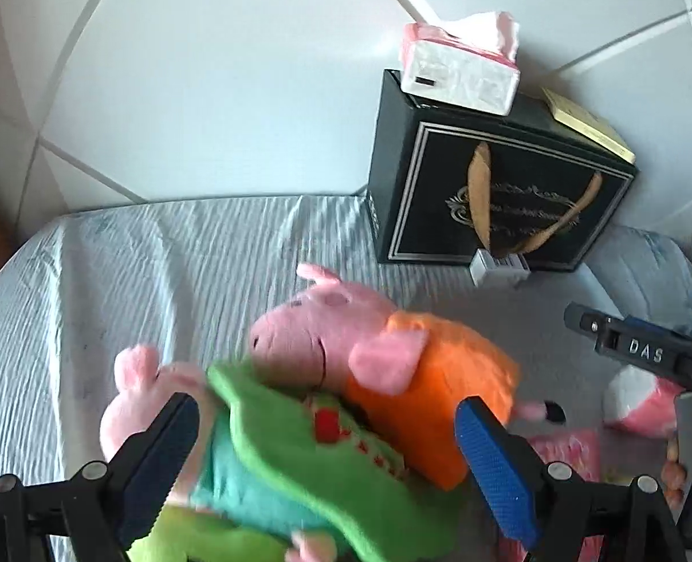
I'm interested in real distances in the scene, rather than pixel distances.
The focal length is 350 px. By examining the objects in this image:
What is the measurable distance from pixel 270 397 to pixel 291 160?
31.4 centimetres

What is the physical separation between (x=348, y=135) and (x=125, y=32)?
11.37 inches

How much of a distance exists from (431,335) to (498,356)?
0.048 metres

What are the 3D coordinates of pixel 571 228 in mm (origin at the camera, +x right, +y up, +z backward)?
(259, 63, -340)

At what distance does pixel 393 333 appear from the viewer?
214mm

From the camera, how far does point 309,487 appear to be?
0.131 m

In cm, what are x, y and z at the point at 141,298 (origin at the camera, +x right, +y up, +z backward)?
(-21.1, -1.6, -32.1)

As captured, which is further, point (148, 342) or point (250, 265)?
point (250, 265)

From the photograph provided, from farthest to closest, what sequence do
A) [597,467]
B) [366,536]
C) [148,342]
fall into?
1. [148,342]
2. [597,467]
3. [366,536]

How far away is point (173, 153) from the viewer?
381 millimetres

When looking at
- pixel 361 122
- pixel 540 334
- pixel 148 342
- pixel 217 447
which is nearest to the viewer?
pixel 217 447

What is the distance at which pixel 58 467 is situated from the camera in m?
0.199

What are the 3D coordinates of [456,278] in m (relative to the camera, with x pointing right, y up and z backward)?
(0.123, 0.004, -0.379)

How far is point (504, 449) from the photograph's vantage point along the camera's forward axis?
78 mm

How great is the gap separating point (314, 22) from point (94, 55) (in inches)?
9.77

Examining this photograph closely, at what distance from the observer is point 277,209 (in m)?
0.422

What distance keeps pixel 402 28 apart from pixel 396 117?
0.122 m

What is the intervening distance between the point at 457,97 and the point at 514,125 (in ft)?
0.193

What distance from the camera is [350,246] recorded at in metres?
0.390

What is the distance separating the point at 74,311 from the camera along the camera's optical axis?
295mm

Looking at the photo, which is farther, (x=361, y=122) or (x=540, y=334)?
(x=361, y=122)

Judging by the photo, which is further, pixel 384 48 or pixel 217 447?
pixel 384 48

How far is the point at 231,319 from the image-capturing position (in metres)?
0.319
